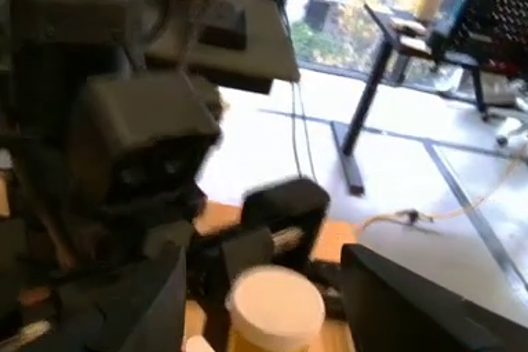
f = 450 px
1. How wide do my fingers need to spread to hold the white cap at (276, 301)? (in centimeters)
To fit around the white cap at (276, 301), the fingers should spread 2.6 cm.
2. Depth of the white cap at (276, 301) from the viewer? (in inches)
From the lens, the white cap at (276, 301) is about 4.9 in away.
